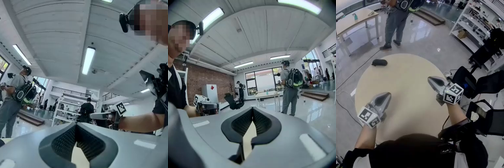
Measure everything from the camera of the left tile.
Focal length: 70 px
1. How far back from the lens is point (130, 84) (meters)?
The camera is 3.22 meters from point (130, 84).
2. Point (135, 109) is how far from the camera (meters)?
4.31 meters, roughly.
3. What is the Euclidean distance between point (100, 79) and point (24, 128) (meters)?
3.98 meters or so.
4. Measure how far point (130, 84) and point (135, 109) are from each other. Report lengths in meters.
About 2.70 meters.
